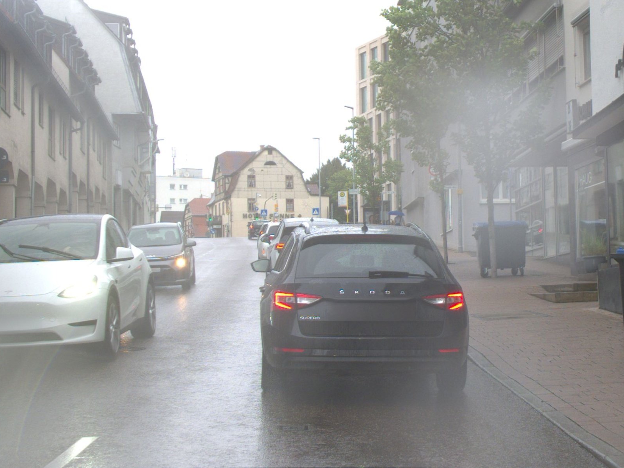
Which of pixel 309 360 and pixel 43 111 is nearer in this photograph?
pixel 309 360

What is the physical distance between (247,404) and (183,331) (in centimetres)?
682

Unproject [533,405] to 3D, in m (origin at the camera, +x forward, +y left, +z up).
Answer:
(10.39, -1.73, -1.32)

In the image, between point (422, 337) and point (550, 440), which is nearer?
point (550, 440)

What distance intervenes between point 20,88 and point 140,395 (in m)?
30.5

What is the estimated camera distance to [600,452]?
8.67 meters

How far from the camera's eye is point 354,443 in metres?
10.3

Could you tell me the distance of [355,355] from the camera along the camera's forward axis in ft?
34.1

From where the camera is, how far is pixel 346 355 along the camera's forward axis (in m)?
10.4

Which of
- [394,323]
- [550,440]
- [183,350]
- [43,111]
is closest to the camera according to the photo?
[550,440]

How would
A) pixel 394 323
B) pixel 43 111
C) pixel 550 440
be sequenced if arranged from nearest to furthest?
1. pixel 550 440
2. pixel 394 323
3. pixel 43 111

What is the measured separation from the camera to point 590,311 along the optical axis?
1973 cm

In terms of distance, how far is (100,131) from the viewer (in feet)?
207

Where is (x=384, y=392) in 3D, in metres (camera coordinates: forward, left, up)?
(10.42, -0.56, -1.23)

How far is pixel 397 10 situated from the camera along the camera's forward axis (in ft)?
105

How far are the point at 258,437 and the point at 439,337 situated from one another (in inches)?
63.8

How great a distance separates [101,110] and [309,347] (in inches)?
2183

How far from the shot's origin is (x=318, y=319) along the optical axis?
10480 millimetres

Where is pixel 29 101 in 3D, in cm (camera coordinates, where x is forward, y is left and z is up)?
(4202, 888, 411)

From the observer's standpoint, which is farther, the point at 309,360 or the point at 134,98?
the point at 134,98

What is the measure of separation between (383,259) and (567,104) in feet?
73.9

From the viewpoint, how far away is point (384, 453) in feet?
34.3

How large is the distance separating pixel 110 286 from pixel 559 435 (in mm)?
6646
